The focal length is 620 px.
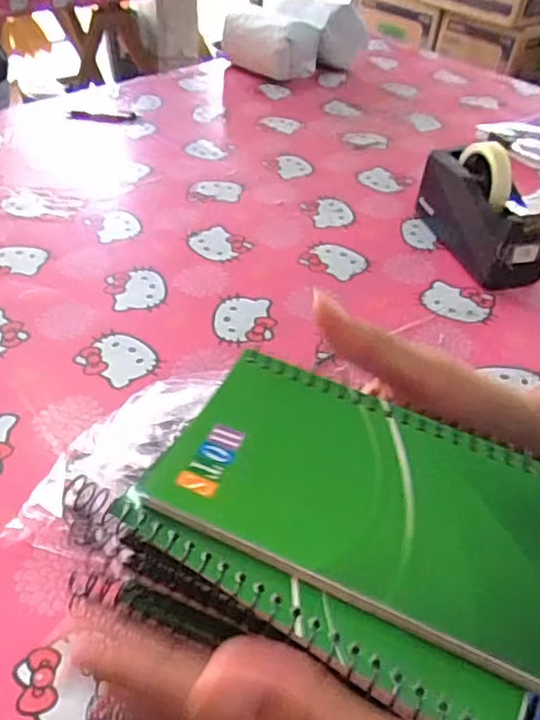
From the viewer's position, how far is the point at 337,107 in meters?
1.210

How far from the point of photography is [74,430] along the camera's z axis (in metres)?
0.574

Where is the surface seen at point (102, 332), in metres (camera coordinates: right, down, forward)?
(-0.188, -0.031, 0.677)

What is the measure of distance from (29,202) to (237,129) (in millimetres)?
405

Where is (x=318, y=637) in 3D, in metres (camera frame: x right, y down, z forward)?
(0.014, 0.080, 0.177)

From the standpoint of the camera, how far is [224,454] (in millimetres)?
214

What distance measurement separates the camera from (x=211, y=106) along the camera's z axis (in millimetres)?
1171

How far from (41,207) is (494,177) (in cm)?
60.9

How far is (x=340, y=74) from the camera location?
4.384ft

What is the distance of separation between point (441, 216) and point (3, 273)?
577 millimetres

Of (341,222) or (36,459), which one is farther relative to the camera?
(341,222)

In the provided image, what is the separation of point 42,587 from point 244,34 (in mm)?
1159

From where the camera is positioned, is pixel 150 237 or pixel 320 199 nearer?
pixel 150 237

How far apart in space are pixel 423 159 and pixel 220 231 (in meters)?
0.398

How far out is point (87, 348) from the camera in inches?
25.83

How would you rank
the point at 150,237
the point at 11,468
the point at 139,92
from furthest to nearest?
the point at 139,92 → the point at 150,237 → the point at 11,468

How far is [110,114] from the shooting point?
1130mm

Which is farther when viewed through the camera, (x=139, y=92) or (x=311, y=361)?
(x=139, y=92)

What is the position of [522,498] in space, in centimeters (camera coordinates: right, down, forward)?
(8.5, 4.7, 21.6)

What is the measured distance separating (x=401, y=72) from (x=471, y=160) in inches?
27.33

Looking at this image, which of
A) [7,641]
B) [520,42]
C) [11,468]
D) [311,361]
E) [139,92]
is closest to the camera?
[7,641]

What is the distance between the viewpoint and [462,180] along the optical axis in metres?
0.819

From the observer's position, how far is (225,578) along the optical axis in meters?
0.187
